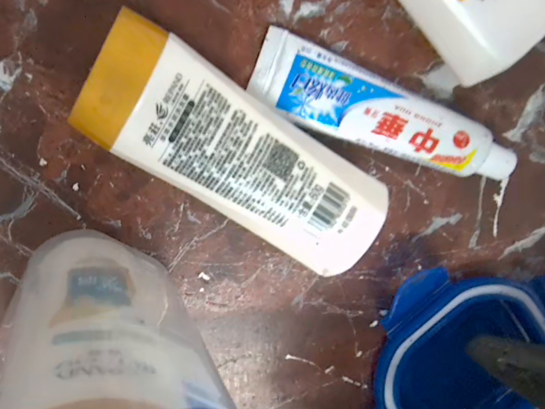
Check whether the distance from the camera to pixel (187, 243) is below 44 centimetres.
Yes.
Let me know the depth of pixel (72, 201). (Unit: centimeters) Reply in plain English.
About 19.4 centimetres from the camera.
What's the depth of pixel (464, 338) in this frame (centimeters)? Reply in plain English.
It's roughly 26.4 centimetres from the lens.
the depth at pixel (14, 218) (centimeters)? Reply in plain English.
Looks like 18.7 centimetres.
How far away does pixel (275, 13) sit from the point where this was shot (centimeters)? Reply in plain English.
Close to 21.0 centimetres.
